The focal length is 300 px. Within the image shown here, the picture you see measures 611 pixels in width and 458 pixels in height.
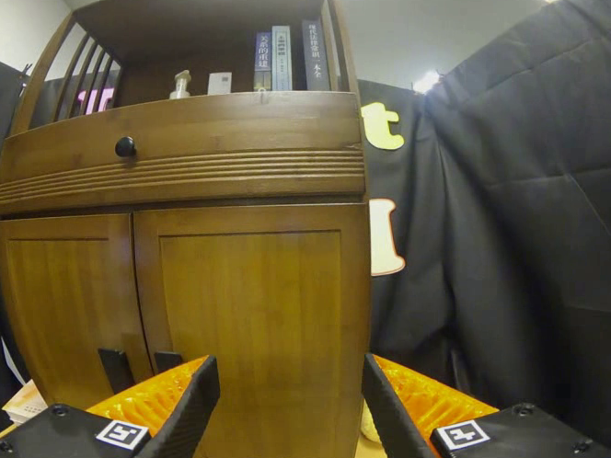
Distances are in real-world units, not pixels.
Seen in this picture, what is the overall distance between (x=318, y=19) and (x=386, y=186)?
881 mm

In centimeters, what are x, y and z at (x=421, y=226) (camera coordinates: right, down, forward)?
(45.8, -1.2, 109.2)

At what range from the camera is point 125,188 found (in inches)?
11.64

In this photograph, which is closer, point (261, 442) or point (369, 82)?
point (261, 442)

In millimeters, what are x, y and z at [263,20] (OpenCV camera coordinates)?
(-91, -565, 529)

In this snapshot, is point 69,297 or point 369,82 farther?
point 369,82

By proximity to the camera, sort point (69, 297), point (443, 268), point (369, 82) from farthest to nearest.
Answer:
point (369, 82)
point (443, 268)
point (69, 297)

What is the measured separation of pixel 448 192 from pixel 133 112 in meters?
1.065

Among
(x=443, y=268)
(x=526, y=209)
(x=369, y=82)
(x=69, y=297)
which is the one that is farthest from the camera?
(x=369, y=82)

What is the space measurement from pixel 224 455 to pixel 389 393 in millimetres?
416

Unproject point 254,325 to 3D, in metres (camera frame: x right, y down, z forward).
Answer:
(-0.056, 0.122, 0.309)

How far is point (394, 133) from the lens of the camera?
1.332 m

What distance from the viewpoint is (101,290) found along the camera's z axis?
0.956 feet

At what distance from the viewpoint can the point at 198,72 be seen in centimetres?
68.4

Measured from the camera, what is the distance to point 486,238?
2.843ft

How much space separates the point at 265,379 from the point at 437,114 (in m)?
1.285

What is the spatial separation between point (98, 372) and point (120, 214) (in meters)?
0.261

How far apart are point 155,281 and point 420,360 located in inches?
40.80

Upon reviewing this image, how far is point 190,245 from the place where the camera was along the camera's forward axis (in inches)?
11.81

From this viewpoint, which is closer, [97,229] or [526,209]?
[97,229]

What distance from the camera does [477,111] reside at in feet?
2.911

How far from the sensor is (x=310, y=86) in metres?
0.458

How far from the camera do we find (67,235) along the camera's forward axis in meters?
0.285
